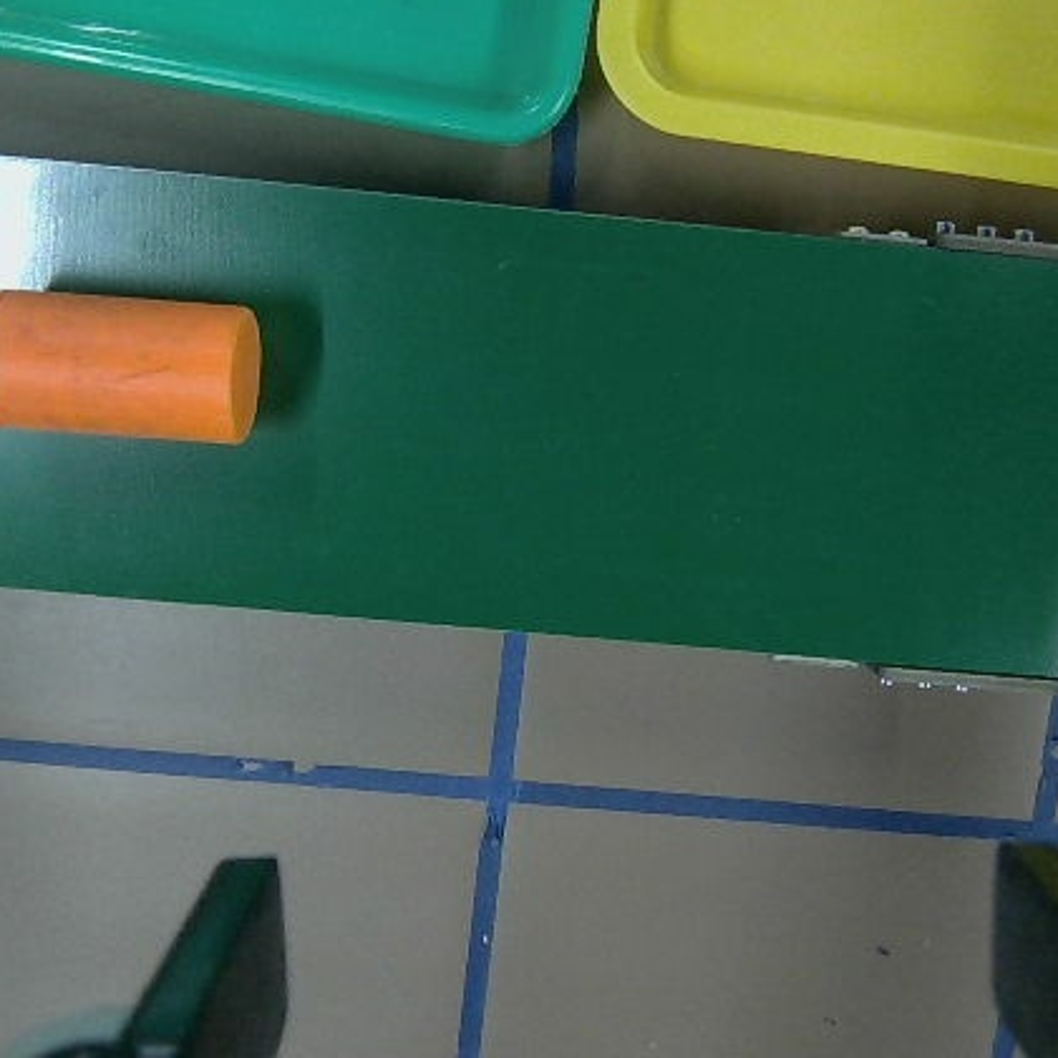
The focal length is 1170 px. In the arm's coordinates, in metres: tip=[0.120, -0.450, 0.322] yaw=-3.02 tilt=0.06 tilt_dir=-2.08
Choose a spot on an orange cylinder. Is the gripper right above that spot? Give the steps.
Orange cylinder: at (71, 364)
Spot straight below the gripper: (556, 567)
Offset right in the picture ~ -0.156 m
Offset up in the picture ~ 0.076 m
Picture right, in the arm's axes = (cos(yaw), sin(yaw)) = (cos(-3.02), sin(-3.02)) = (-0.993, -0.121)
Picture up, in the arm's axes = (-sin(yaw), cos(yaw)) = (0.121, -0.993)
Move = offset right * picture right + offset up * picture up = -0.156 * (-0.993, -0.121) + 0.076 * (0.121, -0.993) = (0.164, -0.057) m
Goal = tip + move = (0.120, -0.450) + (0.164, -0.057) = (0.284, -0.507) m
Distance to move = sqrt(0.164**2 + (-0.057)**2) = 0.174 m
Lined up (within 0.02 m)? 0.174 >= 0.02, so no
